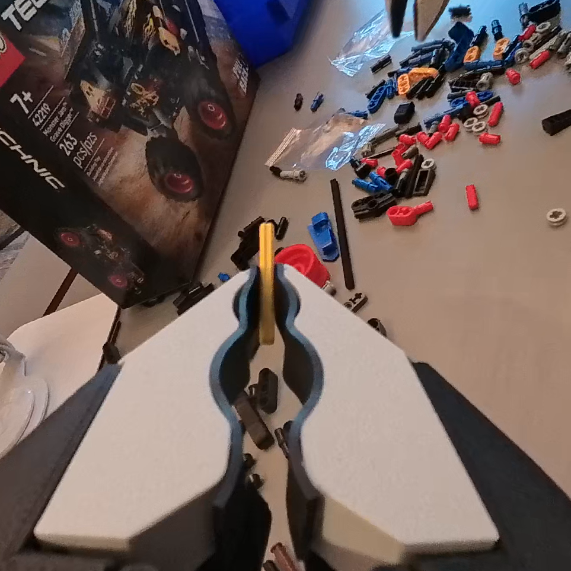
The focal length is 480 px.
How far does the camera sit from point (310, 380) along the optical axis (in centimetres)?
9.7

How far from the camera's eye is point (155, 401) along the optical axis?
84 millimetres

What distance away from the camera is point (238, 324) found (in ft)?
0.347

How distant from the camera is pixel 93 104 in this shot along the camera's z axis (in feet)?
0.959

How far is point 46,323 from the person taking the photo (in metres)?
0.426

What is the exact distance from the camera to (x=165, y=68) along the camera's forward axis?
0.359 meters
